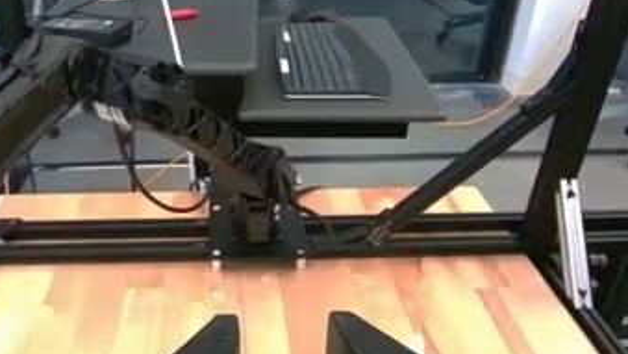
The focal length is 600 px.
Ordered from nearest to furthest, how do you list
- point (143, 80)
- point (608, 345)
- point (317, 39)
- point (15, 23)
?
1. point (143, 80)
2. point (608, 345)
3. point (15, 23)
4. point (317, 39)

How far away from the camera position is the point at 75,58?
384mm

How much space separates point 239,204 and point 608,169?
100.93 inches

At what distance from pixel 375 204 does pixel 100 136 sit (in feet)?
7.82

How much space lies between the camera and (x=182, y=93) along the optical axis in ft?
1.57

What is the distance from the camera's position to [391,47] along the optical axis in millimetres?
1374

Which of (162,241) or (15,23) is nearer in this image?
(162,241)

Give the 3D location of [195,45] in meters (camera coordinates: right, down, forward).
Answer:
(-0.215, -0.235, 1.077)

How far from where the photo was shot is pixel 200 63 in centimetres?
100.0

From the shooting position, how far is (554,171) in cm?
77.3

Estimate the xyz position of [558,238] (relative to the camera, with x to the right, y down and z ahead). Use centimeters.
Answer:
(30.1, 7.9, 80.0)

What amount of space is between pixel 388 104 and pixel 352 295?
45.4 centimetres

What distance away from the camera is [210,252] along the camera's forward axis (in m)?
0.75

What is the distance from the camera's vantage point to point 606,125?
3321 mm

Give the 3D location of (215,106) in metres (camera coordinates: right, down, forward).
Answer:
(-0.171, -0.120, 1.029)

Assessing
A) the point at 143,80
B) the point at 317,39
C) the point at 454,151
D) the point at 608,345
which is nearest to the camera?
the point at 143,80

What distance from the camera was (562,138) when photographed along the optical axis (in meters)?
0.75

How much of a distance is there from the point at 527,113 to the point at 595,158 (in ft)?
8.15

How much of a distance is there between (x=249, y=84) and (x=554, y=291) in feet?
2.05

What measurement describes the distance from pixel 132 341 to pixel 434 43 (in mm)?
3610

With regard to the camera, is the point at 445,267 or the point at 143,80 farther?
the point at 445,267

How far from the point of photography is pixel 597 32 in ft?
2.26

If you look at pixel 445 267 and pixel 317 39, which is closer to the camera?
pixel 445 267
